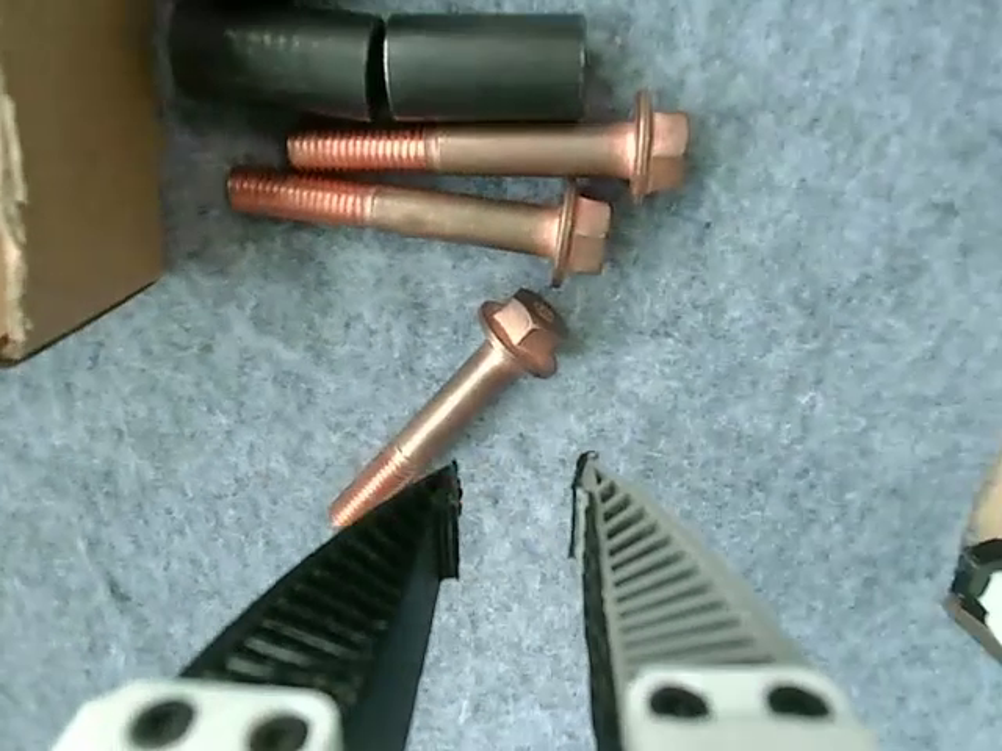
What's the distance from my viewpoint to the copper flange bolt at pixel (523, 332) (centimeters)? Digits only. 14.0
